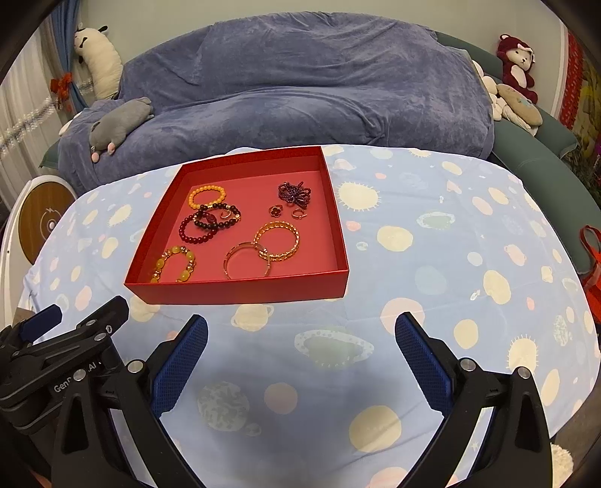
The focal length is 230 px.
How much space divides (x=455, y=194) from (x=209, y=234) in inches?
15.75

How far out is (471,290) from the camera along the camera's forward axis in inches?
8.77

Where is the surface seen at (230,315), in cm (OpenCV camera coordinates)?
(-7.4, 6.6, 22.8)

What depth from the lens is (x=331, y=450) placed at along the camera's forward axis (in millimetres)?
142

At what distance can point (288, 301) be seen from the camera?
9.26 inches

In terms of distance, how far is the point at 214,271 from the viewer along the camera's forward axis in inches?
10.40

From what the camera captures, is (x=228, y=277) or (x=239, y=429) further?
(x=228, y=277)

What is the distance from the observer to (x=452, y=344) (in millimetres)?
189

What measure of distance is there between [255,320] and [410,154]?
42.7 cm

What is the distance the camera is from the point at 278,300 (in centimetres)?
23.2

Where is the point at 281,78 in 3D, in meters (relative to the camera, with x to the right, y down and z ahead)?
(-0.103, -0.864, 0.917)

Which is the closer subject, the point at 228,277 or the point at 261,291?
the point at 261,291

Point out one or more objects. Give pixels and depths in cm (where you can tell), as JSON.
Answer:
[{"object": "grey plush animal", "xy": [120, 122]}, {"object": "red plush toy", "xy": [516, 62]}, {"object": "pale blue cloth", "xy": [431, 262], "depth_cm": 25.2}, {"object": "blue-grey throw", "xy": [301, 86], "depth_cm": 93.8}]

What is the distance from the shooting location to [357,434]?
0.149 metres

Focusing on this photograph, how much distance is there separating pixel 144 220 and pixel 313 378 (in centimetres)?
36.3

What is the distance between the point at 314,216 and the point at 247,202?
10.6 centimetres

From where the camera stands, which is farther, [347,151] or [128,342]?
[347,151]

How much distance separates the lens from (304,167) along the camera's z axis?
372mm
